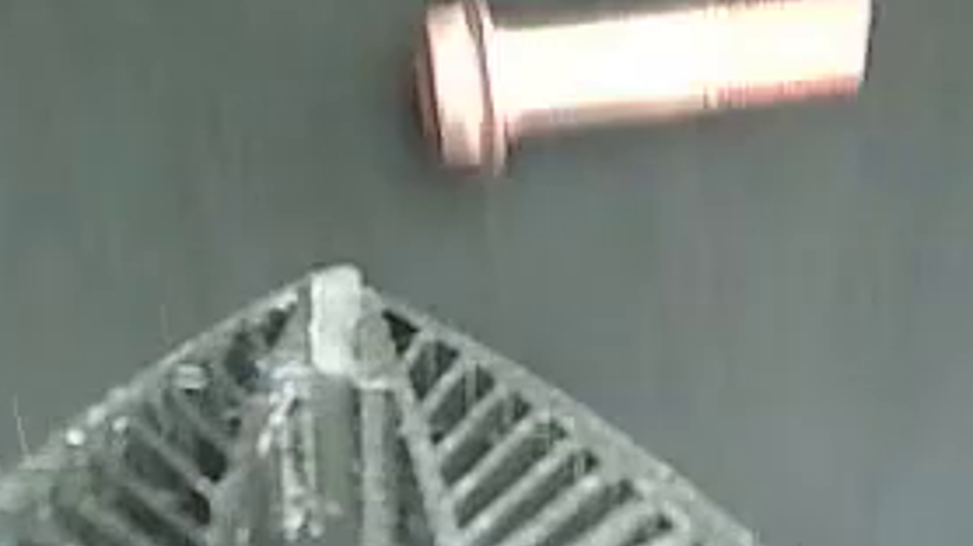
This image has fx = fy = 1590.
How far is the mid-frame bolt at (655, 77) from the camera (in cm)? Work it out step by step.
Real span ≈ 6.9 cm
Opposite edges: (417, 88), (865, 68)
Span in the image = sqrt((865 - 417)^2 + (88 - 68)^2) = 448 px
Distance from the camera = focal length * real span / span in the image = 1590 * 6.9 / 448 = 24.5 cm
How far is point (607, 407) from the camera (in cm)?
25.1
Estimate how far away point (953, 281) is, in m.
0.26
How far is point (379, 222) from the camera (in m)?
0.24
